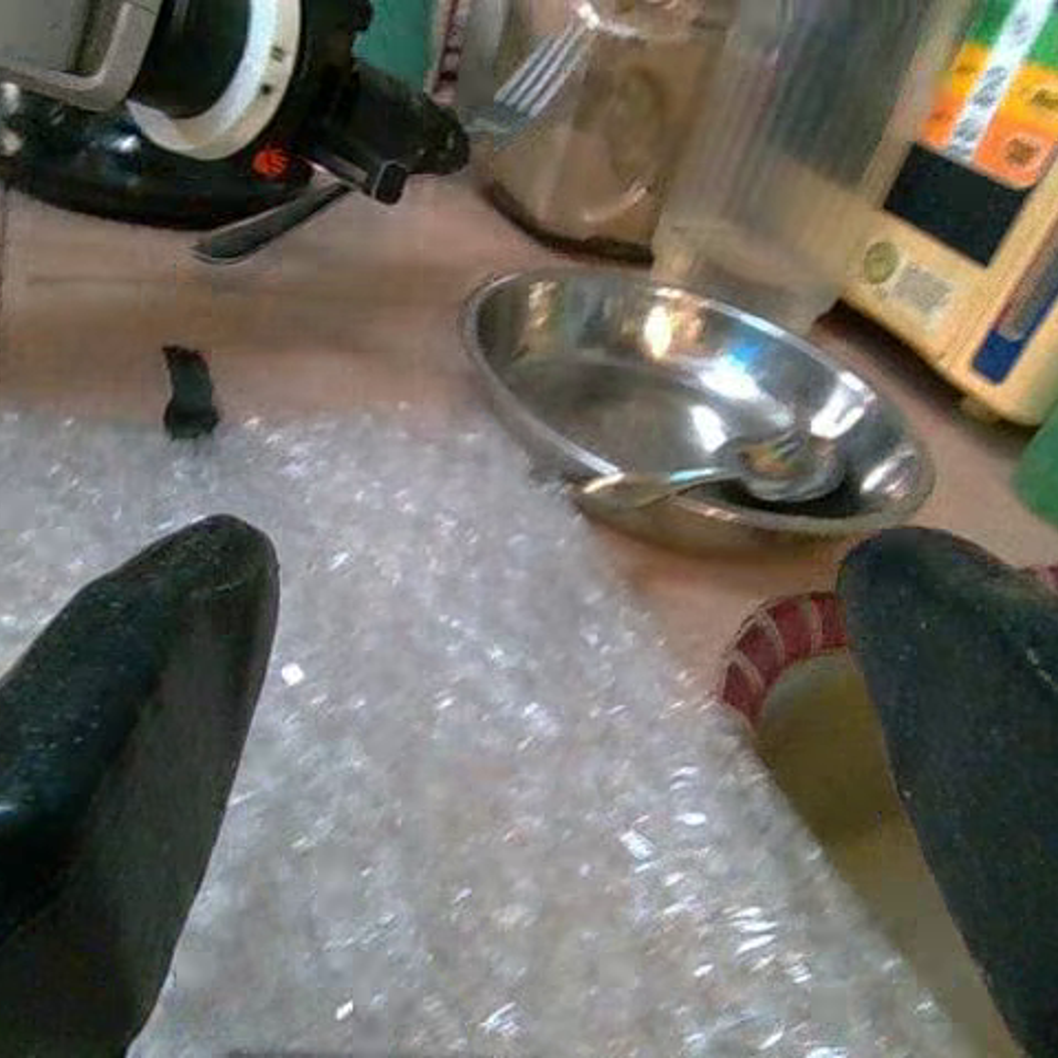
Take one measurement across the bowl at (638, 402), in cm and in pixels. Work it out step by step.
Physical size: about 15.1 cm
Edge pixels: (463, 336), (917, 507)
Apparent size = sqrt((917 - 463)^2 + (507 - 336)^2) = 485 px
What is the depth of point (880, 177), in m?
0.40
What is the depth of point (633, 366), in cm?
35.6
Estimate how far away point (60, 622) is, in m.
0.07
